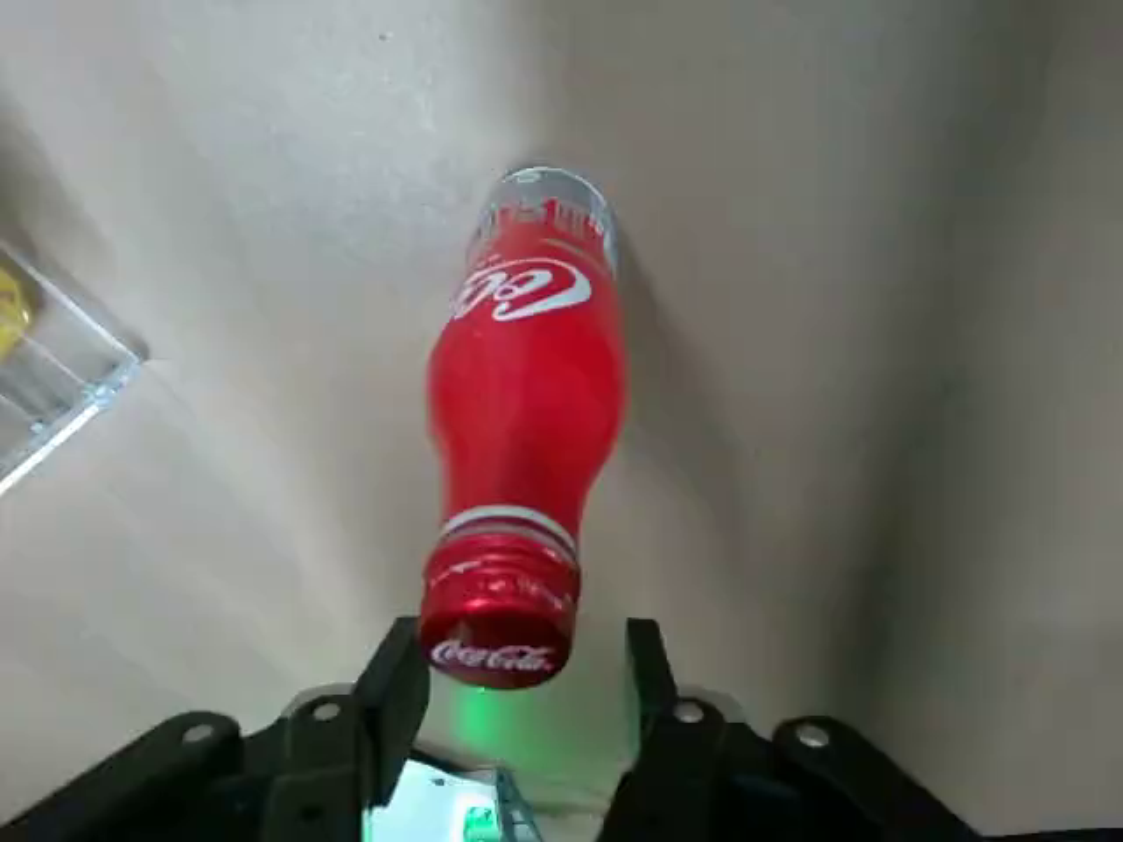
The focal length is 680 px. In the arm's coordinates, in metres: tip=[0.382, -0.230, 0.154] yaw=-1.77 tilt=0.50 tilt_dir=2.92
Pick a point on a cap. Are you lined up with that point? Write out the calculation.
Cap: pixel (500, 632)
Where the gripper would land: (555, 327)
Error right in the picture ~ -0.001 m
Error up in the picture ~ 0.041 m, ignoring height (the point only appears below the landing spot because of the viewpoint)
Picture right, in the arm's axes = (cos(yaw), sin(yaw)) = (cos(-1.77), sin(-1.77)) = (-0.198, -0.980)
Picture up, in the arm's axes = (-sin(yaw), cos(yaw)) = (0.980, -0.198)
Move = error right * picture right + error up * picture up = -0.001 * (-0.198, -0.980) + 0.041 * (0.980, -0.198) = (0.040, -0.007) m
New position = tip + move = (0.382, -0.230) + (0.040, -0.007) = (0.422, -0.237) m
Distance to move = sqrt(0.040**2 + (-0.007)**2) = 0.041 m
Lined up (within 0.02 m)? 0.041 >= 0.02, so no
